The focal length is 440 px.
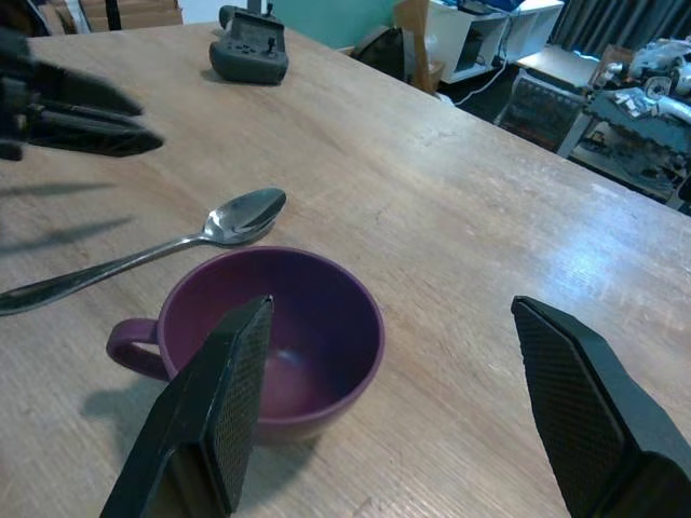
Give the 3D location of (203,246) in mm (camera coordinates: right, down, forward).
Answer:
(-97, -5, 301)

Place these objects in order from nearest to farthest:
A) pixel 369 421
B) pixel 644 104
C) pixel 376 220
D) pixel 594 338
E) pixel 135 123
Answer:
pixel 594 338 < pixel 369 421 < pixel 135 123 < pixel 376 220 < pixel 644 104

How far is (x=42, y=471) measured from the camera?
0.183 m

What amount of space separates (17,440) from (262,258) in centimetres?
13.2

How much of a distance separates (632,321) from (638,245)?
0.119 m

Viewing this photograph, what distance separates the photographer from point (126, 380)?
21.9cm

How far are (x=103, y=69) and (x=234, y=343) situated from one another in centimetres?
51.6

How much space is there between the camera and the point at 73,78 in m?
0.262

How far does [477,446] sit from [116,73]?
0.506 metres

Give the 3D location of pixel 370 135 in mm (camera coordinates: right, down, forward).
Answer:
(29, -130, 479)

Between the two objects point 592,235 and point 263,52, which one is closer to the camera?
point 592,235

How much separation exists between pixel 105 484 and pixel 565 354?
191mm

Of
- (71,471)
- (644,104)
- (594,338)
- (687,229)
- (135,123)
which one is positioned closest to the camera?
(594,338)

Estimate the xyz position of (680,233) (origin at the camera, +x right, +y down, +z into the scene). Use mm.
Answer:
(339, -20, 437)

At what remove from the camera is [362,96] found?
1.838ft

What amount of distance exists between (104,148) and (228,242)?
0.095 meters

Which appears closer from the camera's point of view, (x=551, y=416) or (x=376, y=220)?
(x=551, y=416)

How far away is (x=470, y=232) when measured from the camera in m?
0.370

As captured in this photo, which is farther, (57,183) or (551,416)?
(57,183)

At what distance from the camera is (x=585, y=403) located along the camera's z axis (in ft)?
0.246

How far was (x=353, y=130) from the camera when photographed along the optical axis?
48.3cm

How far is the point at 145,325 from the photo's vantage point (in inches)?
6.94

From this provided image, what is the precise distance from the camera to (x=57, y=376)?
214 millimetres
